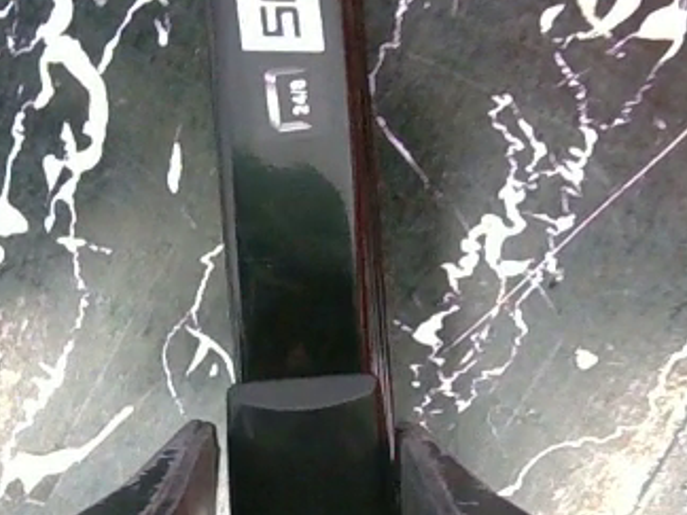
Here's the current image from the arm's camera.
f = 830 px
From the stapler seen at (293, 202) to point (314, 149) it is 0.4 inches.
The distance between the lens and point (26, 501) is 7.6 inches.
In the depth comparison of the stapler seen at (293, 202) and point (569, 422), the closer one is the stapler seen at (293, 202).
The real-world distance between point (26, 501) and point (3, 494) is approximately 0.2 inches.
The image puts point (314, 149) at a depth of 5.7 inches.
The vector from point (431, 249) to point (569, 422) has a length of 2.1 inches.
